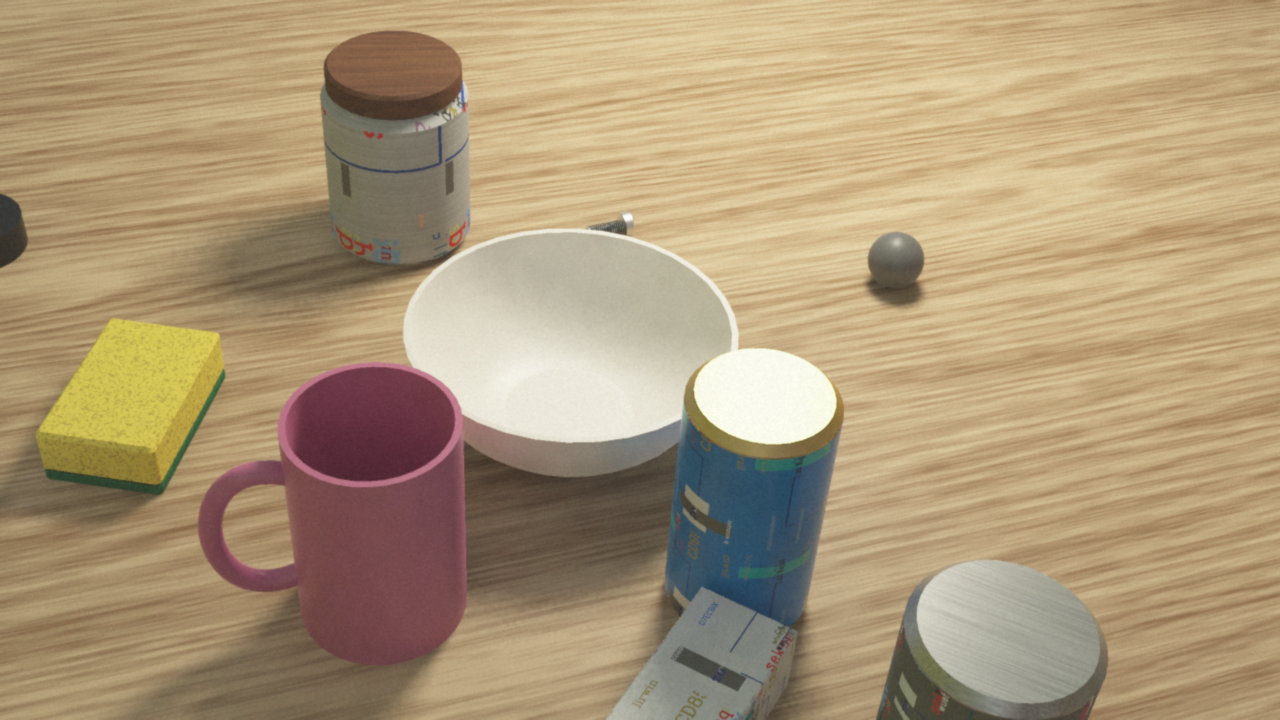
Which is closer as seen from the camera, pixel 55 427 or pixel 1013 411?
pixel 55 427

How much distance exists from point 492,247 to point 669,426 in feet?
0.523

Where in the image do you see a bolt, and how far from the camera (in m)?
(617, 225), 0.898 m

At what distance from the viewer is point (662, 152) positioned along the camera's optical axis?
0.980m

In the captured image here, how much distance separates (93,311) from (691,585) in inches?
14.91

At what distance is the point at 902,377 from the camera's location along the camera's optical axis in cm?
82.4

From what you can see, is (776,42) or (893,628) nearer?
(893,628)

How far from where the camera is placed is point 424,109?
809 mm

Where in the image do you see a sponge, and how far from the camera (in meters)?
(132, 407), 0.727 meters

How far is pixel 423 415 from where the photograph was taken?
0.652m

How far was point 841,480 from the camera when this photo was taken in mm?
761

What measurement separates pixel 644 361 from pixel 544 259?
76 millimetres

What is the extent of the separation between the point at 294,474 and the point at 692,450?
0.522ft

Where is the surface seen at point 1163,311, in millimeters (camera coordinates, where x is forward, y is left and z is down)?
(883, -304, -28)

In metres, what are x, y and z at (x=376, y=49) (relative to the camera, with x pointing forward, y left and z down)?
(0.835, 0.144, -0.170)

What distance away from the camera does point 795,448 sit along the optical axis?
0.602 meters

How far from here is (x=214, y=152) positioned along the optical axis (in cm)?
94.9

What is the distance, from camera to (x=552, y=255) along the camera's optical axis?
0.812m

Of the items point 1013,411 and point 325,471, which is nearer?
point 325,471
